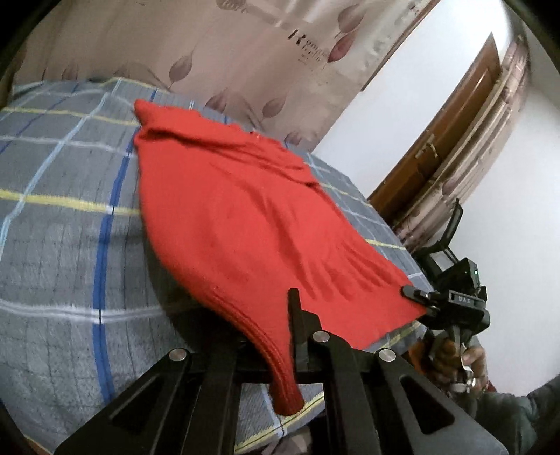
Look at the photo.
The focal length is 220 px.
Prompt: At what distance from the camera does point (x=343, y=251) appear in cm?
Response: Roughly 32.4 centimeters from the viewpoint.

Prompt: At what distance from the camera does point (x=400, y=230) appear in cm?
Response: Roughly 124.3 centimeters from the viewpoint.

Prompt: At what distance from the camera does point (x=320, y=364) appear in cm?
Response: Roughly 6.8 centimeters from the viewpoint.

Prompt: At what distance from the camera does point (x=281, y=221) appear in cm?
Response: Roughly 25.8 centimeters from the viewpoint.

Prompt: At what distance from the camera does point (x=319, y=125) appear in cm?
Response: Roughly 65.7 centimeters from the viewpoint.

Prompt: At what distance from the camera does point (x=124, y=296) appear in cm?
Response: Roughly 11.0 centimeters from the viewpoint.

